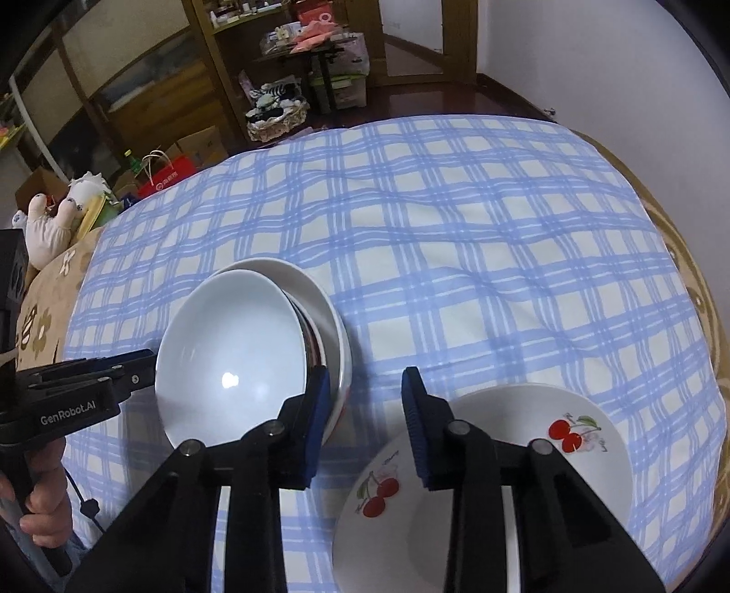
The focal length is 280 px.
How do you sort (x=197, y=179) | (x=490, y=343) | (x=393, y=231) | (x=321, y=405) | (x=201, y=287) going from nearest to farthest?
(x=321, y=405) → (x=201, y=287) → (x=490, y=343) → (x=393, y=231) → (x=197, y=179)

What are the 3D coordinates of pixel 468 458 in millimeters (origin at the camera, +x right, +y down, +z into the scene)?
(27, 40, 61)

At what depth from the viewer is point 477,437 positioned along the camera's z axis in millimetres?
70

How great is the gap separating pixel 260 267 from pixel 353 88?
148.3cm

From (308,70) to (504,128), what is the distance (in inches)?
53.07

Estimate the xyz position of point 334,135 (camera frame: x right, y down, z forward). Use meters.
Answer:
(-0.041, -0.230, 0.337)

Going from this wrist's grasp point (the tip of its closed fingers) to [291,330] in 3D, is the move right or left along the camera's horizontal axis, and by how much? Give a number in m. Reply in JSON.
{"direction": "left", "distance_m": 0.043}

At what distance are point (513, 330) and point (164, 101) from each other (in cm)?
156.4

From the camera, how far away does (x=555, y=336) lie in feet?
0.546

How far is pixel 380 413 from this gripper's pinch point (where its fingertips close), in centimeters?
5.5

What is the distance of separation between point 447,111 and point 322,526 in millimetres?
1729

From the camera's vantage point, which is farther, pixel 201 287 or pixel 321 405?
pixel 201 287

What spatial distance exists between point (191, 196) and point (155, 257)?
107 mm

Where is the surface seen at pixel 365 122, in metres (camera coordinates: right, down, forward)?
(0.005, -0.916, 1.221)

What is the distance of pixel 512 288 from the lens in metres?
0.192

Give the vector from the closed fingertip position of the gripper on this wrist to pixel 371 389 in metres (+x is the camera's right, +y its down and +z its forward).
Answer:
(0.004, 0.020, 0.049)

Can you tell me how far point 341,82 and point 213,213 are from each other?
1.287m

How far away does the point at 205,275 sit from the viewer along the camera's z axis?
0.249 m

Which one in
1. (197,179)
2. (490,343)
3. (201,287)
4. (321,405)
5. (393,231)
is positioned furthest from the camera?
(197,179)

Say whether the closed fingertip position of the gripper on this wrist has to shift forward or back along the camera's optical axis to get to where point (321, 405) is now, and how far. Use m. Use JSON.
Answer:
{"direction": "back", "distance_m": 0.032}

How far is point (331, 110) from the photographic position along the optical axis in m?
1.150

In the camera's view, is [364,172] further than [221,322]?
Yes

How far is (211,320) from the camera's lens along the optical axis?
0.158 m

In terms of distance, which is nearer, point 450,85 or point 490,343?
point 490,343

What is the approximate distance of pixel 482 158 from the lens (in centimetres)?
27.3

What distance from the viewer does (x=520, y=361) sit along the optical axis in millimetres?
163

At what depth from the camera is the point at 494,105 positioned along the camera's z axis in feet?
4.326
